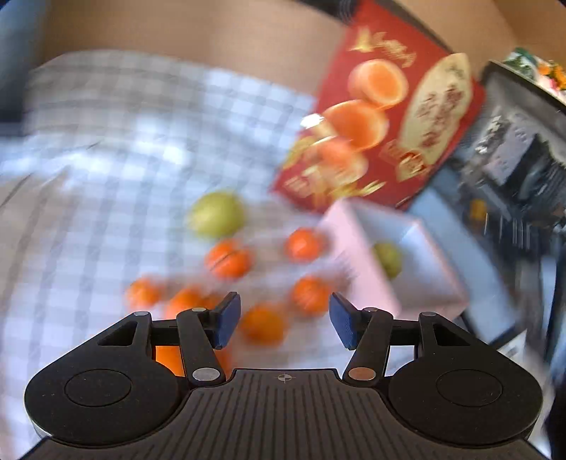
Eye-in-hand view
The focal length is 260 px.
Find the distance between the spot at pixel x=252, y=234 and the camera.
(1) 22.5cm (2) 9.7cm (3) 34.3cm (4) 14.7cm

3

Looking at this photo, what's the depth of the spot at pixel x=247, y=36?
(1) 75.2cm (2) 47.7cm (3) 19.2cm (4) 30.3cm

4

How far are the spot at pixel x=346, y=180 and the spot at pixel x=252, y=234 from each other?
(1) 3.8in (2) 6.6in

2

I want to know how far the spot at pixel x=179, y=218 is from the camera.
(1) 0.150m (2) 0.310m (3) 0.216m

2

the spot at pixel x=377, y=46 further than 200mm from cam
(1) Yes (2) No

1

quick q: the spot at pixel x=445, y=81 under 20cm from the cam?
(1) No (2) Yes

1

